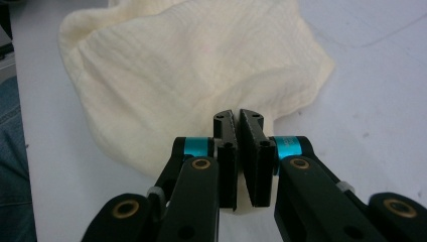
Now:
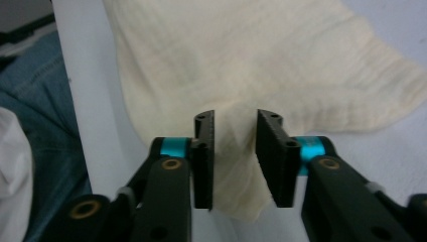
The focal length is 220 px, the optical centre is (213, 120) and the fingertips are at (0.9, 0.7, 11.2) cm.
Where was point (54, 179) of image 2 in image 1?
[13, 234]
